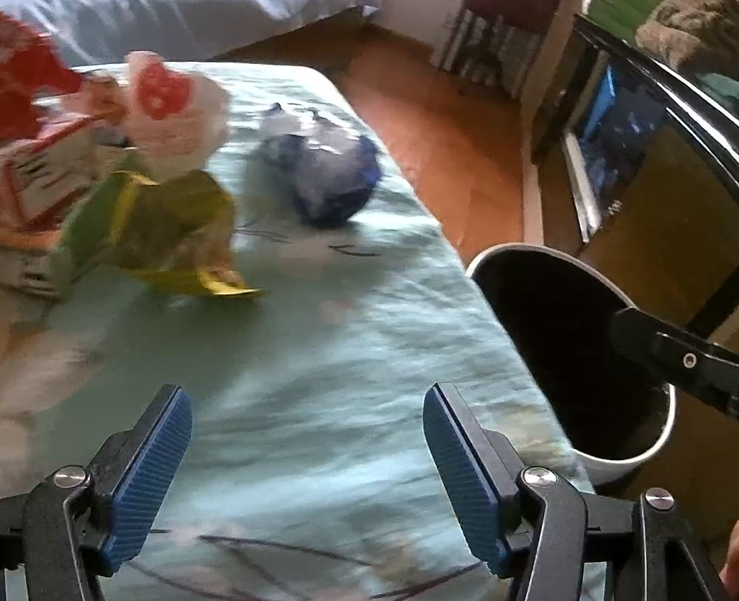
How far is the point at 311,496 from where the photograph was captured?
0.464 ft

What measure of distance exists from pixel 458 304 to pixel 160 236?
0.149 m

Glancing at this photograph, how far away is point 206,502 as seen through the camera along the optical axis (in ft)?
0.422

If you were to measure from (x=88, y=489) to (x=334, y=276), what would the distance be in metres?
0.162

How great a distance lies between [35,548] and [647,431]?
1.192 feet

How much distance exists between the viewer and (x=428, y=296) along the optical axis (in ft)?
0.746

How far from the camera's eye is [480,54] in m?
2.125

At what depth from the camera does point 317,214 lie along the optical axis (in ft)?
0.749

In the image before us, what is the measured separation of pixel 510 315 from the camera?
39.0cm

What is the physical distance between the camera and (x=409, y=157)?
1.377 metres

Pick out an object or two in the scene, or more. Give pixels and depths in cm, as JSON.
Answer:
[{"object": "bench", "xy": [295, 309], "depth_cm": 19.6}, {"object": "crumpled blue-white bag", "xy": [324, 169], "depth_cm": 21.8}, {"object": "green-yellow bag", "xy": [173, 227], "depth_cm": 15.7}]

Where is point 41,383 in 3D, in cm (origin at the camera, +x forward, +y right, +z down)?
(13.3, -12.2, 3.4)

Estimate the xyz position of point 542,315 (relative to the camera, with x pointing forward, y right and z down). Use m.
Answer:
(0.394, 0.163, 0.015)

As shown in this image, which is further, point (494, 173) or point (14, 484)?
point (494, 173)

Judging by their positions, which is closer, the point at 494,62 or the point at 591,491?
the point at 591,491

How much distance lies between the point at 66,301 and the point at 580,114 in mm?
1295

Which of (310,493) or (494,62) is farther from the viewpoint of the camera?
(494,62)

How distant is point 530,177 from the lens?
1.370 meters
